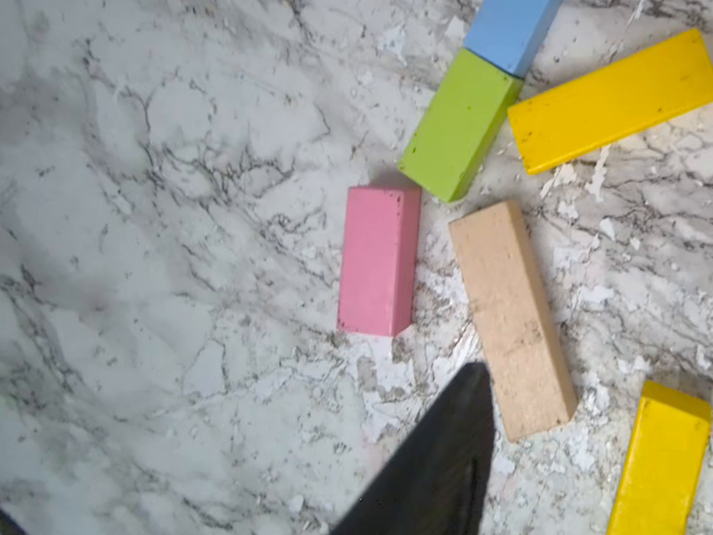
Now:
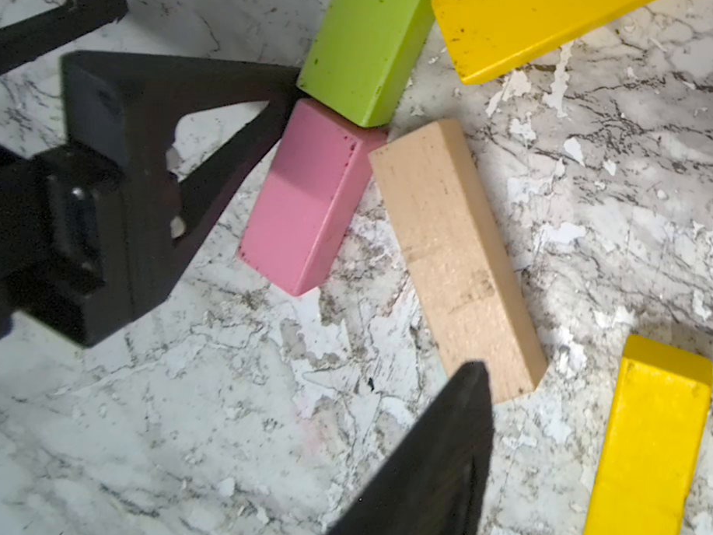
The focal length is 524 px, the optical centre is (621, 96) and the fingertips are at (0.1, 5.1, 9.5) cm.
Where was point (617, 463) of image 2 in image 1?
[633, 484]
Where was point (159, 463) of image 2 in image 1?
[238, 480]
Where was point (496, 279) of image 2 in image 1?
[543, 329]
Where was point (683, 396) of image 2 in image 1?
[688, 430]
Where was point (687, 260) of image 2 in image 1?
[693, 321]
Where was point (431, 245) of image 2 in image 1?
[493, 299]
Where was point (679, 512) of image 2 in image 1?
[681, 530]
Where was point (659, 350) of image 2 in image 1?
[669, 392]
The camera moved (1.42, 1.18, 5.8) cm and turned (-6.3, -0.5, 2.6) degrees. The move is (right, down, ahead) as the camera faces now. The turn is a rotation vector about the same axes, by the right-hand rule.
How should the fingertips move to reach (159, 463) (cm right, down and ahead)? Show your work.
Match in image 1: (238, 480)
Lens distortion: small
Without the rotation = (238, 480) rotated by (6.3, 0.5, -2.6) degrees = (287, 411)
Shift in x = 287 - 159 = 128 px
Pixels from centre = 287 - 621 = -334 px
Depth = (focal length × move right - pixels from centre × move ahead) / shift = (524 × 1.42 - (-334) × 5.8) / 128 = (744.08 - (-1937.2)) / 128 = 2681.28 / 128 = 20.9 cm
Right of the camera ≈ -18.6 cm
Down from the camera ≈ 13.7 cm
From the fingertips = (right, down, depth) - fingertips = (-18.6, 13.7, 20.9) - (0.1, 5.1, 9.5) = (-18.7, 8.6, 11.4) cm
Between the fingers? no
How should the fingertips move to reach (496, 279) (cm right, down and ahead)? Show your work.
Match in image 1: (543, 329)
Lens distortion: small
Without the rotation = (543, 329) rotated by (6.3, 0.5, -2.6) degrees = (560, 266)
Shift in x = 560 - 496 = 64 px
Pixels from centre = 560 - 621 = -61 px
Depth = (focal length × move right - pixels from centre × move ahead) / shift = (524 × 1.42 - (-61) × 5.8) / 64 = (744.08 - (-353.8)) / 64 = 1097.88 / 64 = 17.2 cm
Right of the camera ≈ -4.1 cm
Down from the camera ≈ 5.6 cm
From the fingertips = (right, down, depth) - fingertips = (-4.1, 5.6, 17.2) - (0.1, 5.1, 9.5) = (-4.2, 0.5, 7.7) cm
Between the fingers? no
